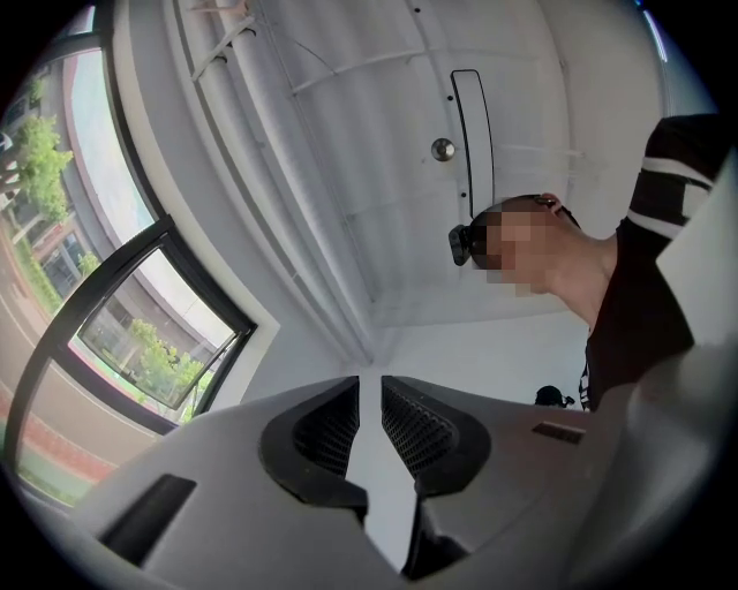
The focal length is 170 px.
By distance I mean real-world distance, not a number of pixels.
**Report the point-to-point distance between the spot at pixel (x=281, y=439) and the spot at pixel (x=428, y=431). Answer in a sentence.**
The vector from the spot at pixel (x=281, y=439) to the spot at pixel (x=428, y=431) has a length of 58 mm.

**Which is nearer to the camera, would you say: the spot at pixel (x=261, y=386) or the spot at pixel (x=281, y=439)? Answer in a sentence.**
Looking at the spot at pixel (x=261, y=386) and the spot at pixel (x=281, y=439), the camera sits closer to the spot at pixel (x=281, y=439).

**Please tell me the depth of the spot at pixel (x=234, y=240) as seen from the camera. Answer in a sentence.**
The spot at pixel (x=234, y=240) lies at roughly 732 mm from the camera.

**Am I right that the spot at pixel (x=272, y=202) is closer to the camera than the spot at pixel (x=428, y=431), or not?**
No

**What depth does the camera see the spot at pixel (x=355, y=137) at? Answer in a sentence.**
From where the picture was taken, the spot at pixel (x=355, y=137) is about 1270 mm away.

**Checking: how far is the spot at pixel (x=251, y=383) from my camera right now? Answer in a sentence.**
Measured from the camera, the spot at pixel (x=251, y=383) is 741 mm away.

